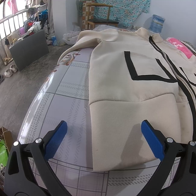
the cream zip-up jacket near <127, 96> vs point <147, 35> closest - The cream zip-up jacket near <127, 96>
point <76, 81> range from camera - 6.4 in
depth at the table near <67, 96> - 5.7 in
